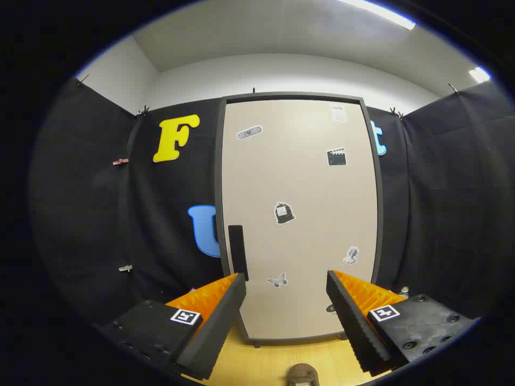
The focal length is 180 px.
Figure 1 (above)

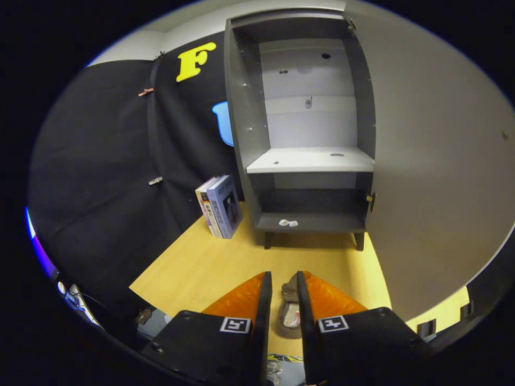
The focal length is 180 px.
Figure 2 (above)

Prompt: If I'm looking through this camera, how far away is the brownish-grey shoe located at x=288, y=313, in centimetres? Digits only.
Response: 31.0

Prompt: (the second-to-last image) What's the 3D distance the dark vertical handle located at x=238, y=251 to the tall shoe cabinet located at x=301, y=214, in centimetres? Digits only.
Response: 17.7

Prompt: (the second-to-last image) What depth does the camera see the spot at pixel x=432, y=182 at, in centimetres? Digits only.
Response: 63.0

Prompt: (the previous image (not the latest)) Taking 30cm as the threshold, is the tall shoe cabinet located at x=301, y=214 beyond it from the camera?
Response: yes

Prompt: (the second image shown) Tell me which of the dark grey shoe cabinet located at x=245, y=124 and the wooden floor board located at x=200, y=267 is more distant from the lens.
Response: wooden floor board

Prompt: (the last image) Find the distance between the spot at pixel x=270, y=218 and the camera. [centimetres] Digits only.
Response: 55.9

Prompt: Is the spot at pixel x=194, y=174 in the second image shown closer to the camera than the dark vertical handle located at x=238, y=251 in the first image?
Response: no

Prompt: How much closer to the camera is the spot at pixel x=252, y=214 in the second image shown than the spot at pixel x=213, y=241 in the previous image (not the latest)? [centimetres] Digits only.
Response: 28.0

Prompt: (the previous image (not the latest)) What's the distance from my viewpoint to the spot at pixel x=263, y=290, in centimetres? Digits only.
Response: 37.9

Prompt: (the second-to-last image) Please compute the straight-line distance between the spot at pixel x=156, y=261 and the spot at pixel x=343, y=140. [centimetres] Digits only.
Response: 106.0

